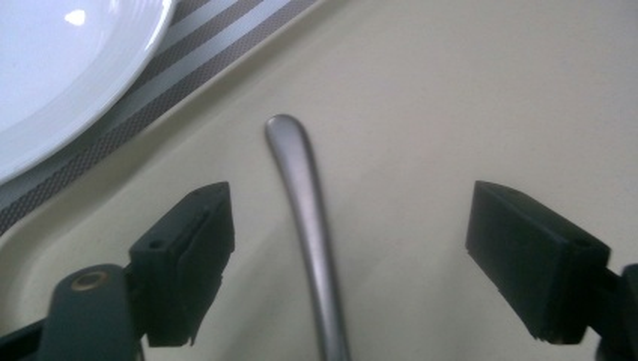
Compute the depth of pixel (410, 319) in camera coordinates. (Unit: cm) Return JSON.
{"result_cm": 12.8}
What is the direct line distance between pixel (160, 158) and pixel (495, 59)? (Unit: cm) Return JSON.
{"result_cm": 18.0}
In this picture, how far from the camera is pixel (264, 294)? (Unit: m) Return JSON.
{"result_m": 0.129}
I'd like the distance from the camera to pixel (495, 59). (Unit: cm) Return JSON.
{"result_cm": 17.8}
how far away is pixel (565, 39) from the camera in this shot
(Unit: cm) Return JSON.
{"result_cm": 18.6}
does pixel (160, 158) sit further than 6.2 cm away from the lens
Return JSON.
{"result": true}
